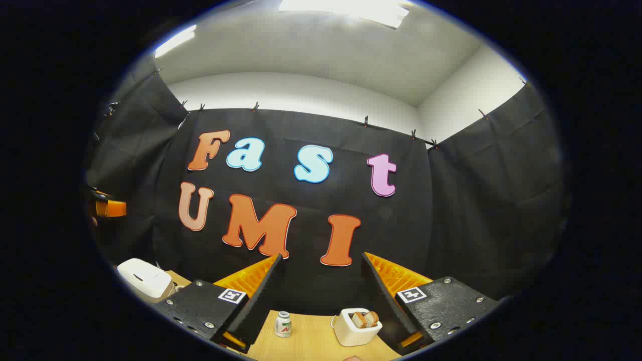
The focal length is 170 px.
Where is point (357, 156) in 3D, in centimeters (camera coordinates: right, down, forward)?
(20.5, -18.3, 89.6)

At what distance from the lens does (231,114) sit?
89.2 centimetres

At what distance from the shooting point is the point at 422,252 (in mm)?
698

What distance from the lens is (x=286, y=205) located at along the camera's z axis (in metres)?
0.751

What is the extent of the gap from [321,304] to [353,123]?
1245mm

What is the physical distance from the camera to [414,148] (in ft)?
3.231

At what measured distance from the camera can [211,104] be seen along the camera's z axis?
102.8 centimetres

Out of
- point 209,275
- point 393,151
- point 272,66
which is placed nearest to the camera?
point 209,275

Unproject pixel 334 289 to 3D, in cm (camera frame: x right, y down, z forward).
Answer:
(6.2, 59.1, 63.6)

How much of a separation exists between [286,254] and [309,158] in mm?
569

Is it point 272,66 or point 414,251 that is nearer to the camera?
point 414,251

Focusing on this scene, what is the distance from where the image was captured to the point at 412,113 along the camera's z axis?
5.870ft

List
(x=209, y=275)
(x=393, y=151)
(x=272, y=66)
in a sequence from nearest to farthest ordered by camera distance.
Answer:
1. (x=209, y=275)
2. (x=393, y=151)
3. (x=272, y=66)

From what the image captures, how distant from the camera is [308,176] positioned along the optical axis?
81.5 cm

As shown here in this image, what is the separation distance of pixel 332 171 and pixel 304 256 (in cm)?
51.3

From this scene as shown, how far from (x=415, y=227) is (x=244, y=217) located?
911 millimetres

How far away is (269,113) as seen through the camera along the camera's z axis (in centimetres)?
94.2

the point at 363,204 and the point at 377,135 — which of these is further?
the point at 377,135

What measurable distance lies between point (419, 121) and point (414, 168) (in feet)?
4.691

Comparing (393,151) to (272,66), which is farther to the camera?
(272,66)

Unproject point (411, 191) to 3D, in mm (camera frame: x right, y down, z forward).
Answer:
(527, 48, 850)

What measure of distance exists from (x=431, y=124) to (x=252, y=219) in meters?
2.197

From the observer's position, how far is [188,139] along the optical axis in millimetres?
765
